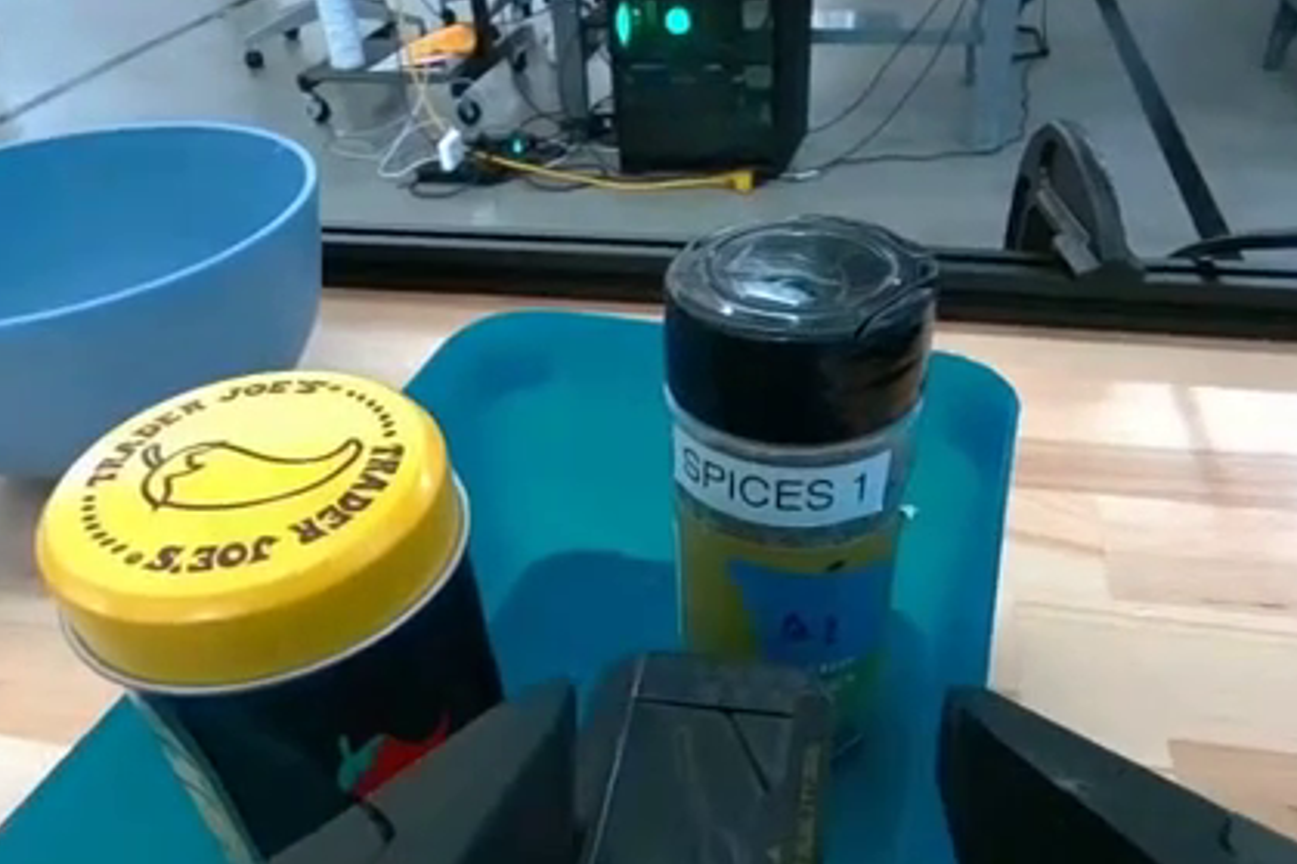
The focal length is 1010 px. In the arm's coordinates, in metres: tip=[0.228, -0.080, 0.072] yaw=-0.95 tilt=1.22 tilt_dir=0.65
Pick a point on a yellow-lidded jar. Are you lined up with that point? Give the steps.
Yellow-lidded jar: pixel (267, 580)
Spot straight below the gripper: (767, 773)
Gap right in the picture: about -0.053 m
Gap up in the picture: about 0.008 m
Picture right, in the arm's axes = (cos(yaw), sin(yaw)) = (cos(-0.95), sin(-0.95)) = (0.582, -0.813)
Picture up, in the arm's axes = (-sin(yaw), cos(yaw)) = (0.813, 0.582)
Move = gap right * picture right + gap up * picture up = -0.053 * (0.582, -0.813) + 0.008 * (0.813, 0.582) = (-0.024, 0.048) m
Goal = tip + move = (0.228, -0.080) + (-0.024, 0.048) = (0.204, -0.032) m
Distance to move = sqrt((-0.024)^2 + 0.048^2) = 0.054 m
Lined up (within 0.02 m)? 0.054 >= 0.02, so no
